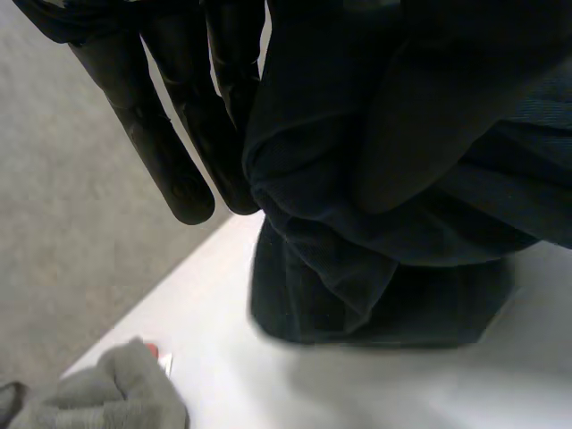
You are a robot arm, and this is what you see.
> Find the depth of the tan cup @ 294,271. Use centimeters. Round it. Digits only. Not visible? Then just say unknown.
unknown
> Point to any garment, then give the depth in centimeters. Not visible? Then just say unknown.
97,392, 33 centimeters
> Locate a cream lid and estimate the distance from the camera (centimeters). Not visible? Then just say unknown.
unknown
> Please report the distance between the lens and the point at 224,282. Use centimeters. Round it. Digits only.
50
